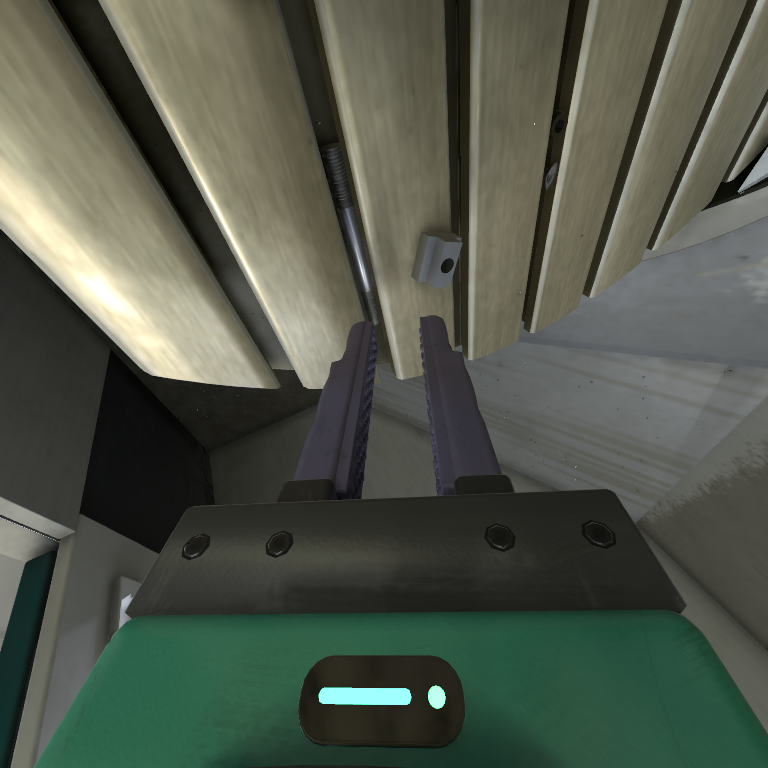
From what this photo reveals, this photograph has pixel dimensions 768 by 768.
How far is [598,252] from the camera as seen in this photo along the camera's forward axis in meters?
0.270

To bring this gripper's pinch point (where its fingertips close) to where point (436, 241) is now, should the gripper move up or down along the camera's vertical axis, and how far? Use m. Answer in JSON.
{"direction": "up", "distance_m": 0.052}

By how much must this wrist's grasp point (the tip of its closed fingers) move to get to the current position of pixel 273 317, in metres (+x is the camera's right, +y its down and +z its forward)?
(-0.064, -0.010, 0.010)

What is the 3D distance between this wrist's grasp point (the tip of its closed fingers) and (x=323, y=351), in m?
0.058

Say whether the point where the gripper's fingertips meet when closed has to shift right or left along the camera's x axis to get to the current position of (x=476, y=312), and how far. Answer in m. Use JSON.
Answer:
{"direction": "right", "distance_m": 0.059}

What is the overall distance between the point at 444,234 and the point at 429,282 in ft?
0.087

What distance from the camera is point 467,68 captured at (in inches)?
5.84

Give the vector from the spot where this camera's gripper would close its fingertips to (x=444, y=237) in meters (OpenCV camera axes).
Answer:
(0.026, -0.054, 0.015)

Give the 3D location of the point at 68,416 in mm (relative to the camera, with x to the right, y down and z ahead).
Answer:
(-466, 48, 500)

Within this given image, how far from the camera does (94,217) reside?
12.2 cm

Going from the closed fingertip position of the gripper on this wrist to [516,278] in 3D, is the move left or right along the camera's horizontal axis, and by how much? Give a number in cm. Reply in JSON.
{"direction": "right", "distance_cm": 8.6}

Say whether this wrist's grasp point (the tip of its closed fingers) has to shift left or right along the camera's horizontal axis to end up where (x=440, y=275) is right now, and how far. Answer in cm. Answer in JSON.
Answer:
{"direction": "right", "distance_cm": 2.4}

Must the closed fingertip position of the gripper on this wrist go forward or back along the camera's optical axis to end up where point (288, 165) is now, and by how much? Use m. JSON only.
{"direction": "back", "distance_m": 0.028}

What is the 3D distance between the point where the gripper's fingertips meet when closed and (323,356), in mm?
60

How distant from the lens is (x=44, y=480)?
1.356ft

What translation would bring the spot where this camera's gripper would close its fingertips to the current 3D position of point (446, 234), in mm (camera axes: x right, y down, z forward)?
(28, -58, 21)

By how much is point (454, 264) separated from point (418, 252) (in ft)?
0.069

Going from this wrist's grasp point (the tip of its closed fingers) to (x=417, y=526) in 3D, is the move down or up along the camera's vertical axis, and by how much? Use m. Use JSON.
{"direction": "down", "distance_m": 0.049}

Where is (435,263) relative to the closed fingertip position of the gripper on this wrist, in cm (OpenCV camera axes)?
(2.1, -4.1, 1.8)
